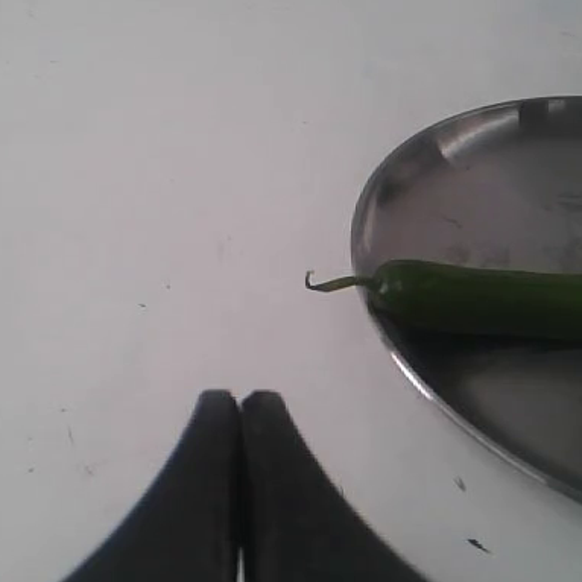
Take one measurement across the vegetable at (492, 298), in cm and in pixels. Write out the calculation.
Real size ~ 2.6 cm
Opposite edges: (490, 337), (495, 269)
Size in the image = sqrt((495 - 490)**2 + (337 - 269)**2) = 68 px
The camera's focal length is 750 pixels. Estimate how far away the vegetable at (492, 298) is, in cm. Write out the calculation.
Distance from the camera = focal length * real size / size in the image = 750 * 2.6 / 68 = 28.7 cm
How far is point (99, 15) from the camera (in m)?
0.548
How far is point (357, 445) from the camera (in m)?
0.258
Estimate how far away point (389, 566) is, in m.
0.071
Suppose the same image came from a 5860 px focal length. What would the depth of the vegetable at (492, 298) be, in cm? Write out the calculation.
Distance from the camera = focal length * real size / size in the image = 5860 * 2.6 / 68 = 224.1 cm
